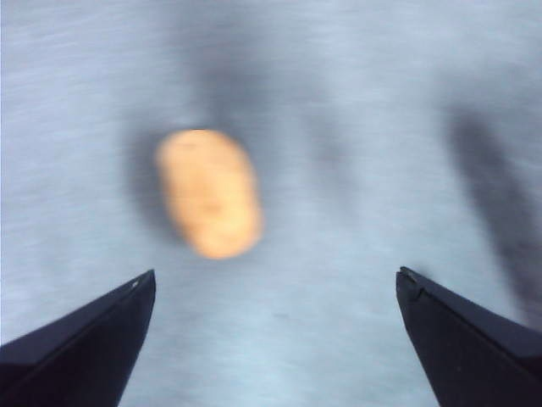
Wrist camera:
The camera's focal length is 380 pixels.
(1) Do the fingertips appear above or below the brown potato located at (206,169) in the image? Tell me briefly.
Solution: The fingertips appear below the brown potato located at (206,169) in the image.
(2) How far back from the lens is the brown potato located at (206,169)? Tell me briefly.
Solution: It's roughly 25.8 cm from the lens.
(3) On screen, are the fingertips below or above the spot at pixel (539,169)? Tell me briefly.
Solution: In the 2D image, the fingertips are below the spot at pixel (539,169).
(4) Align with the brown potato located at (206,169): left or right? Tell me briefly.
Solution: Looks like left.
